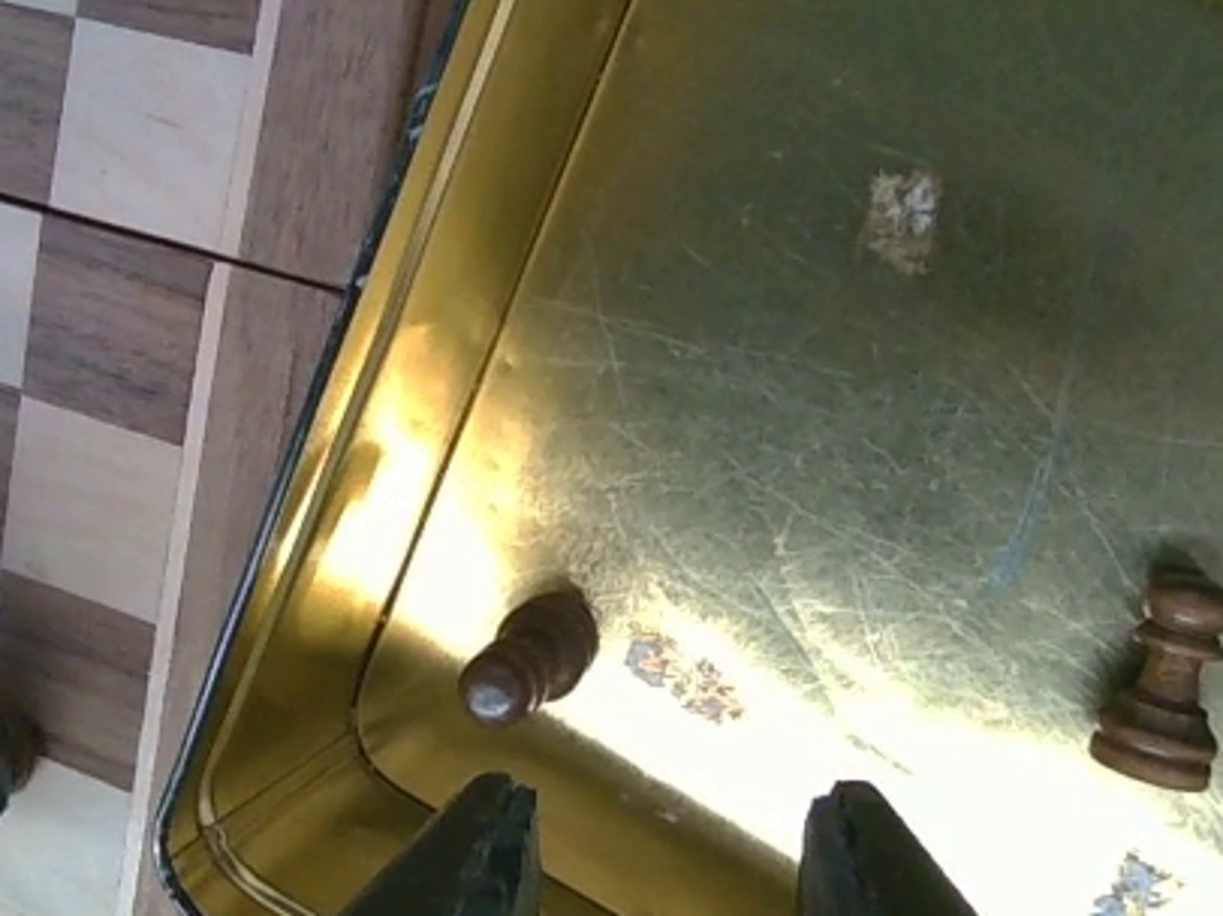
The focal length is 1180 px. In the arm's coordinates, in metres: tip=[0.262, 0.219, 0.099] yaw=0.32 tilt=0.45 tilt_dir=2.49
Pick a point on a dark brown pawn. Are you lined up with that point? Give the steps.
Dark brown pawn: at (1152, 733)
Where the gripper would land: (836, 581)
Gap right in the image ≈ 0.043 m
Gap up in the image ≈ -0.015 m
Image right, in the arm's axes = (cos(yaw), sin(yaw)) = (cos(0.32), sin(0.32)) = (0.949, 0.315)
Image up, in the arm's axes = (-sin(yaw), cos(yaw)) = (-0.315, 0.949)
Move = gap right × image right + gap up × image up = 0.043 × (0.949, 0.315) + (-0.015) × (-0.315, 0.949) = (0.046, -0.001) m
New position = tip + move = (0.262, 0.219) + (0.046, -0.001) = (0.308, 0.218) m
Distance to move = √(0.046² + (-0.001)²) = 0.046 m
Lined up (within 0.02 m)? 0.046 ≥ 0.02, so no
